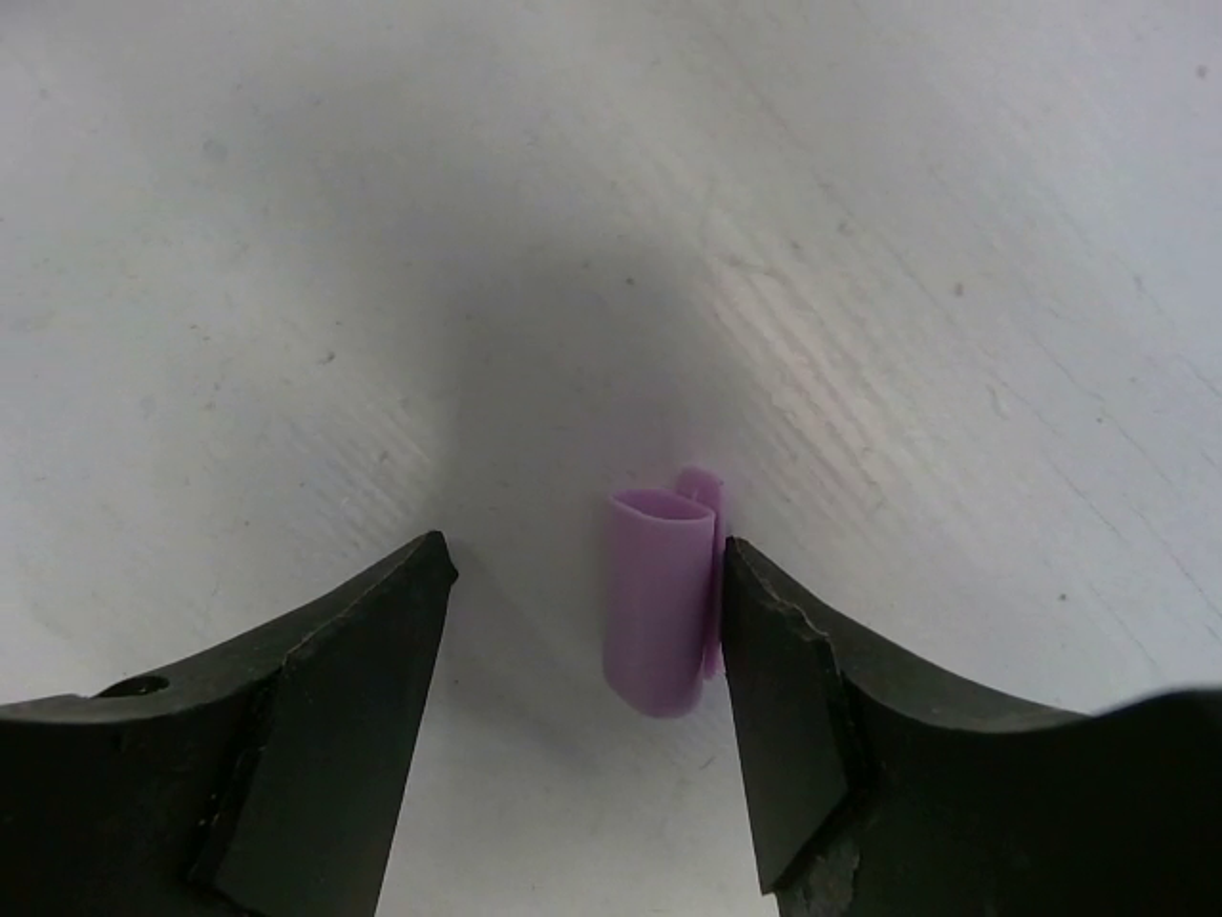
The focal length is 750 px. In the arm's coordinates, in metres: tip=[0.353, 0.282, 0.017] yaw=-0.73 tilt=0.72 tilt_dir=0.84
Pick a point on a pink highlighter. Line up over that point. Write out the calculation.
Pink highlighter: at (669, 533)
Where the gripper would land: (580, 551)
Gap right in the picture ≈ 0.017 m
Gap up in the picture ≈ 0.007 m
Picture right, in the arm's axes = (cos(yaw), sin(yaw)) = (cos(-0.73), sin(-0.73)) = (0.745, -0.667)
Picture up, in the arm's axes = (-sin(yaw), cos(yaw)) = (0.667, 0.745)
Move = gap right × picture right + gap up × picture up = 0.017 × (0.745, -0.667) + 0.007 × (0.667, 0.745) = (0.017, -0.006) m
Goal = tip + move = (0.353, 0.282) + (0.017, -0.006) = (0.370, 0.276) m
Length of the move = √(0.017² + (-0.006)²) = 0.018 m
Lined up already (within 0.02 m)? 0.018 < 0.02, so yes
